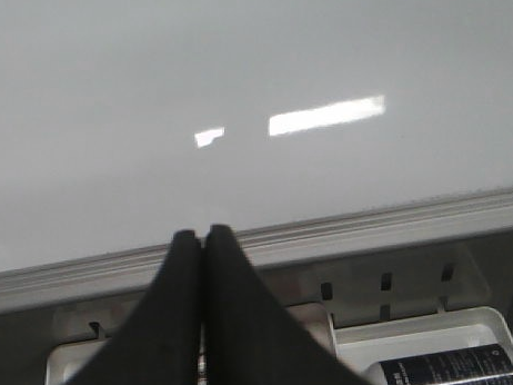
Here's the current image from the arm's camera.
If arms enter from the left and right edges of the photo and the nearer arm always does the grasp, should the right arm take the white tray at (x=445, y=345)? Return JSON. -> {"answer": "yes"}
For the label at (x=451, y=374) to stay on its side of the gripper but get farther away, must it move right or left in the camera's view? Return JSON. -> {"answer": "right"}
